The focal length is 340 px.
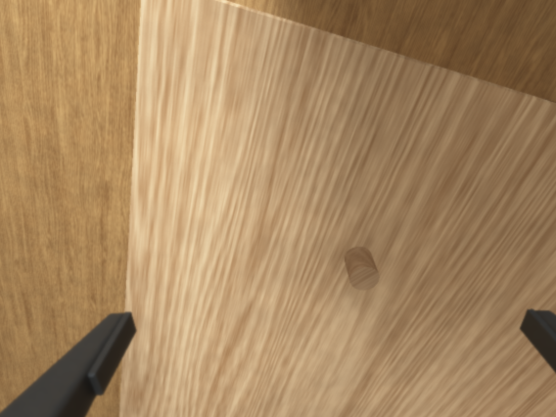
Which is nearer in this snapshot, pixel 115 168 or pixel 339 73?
pixel 339 73

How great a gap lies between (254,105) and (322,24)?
0.64 metres

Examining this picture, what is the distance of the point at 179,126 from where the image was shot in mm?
293

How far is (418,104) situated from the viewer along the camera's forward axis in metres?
0.28

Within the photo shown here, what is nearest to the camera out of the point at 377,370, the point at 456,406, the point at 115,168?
the point at 377,370

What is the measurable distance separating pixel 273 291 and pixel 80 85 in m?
0.82

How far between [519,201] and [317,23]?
0.66 meters

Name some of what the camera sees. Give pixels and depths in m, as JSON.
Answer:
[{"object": "cylinder", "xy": [361, 268], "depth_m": 0.320}]

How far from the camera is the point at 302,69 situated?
0.27 m

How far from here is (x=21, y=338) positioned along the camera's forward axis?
52.83 inches

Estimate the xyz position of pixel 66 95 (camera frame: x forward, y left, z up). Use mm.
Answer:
(895, 554, 296)

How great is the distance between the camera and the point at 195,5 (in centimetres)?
25.0

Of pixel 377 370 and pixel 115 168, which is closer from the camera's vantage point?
pixel 377 370

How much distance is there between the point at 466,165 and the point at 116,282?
119.7 cm

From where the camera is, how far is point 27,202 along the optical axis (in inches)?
41.29

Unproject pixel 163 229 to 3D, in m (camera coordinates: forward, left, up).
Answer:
(0.344, 0.116, -0.021)

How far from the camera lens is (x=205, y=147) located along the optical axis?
30.2cm

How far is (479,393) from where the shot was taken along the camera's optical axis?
18.26 inches
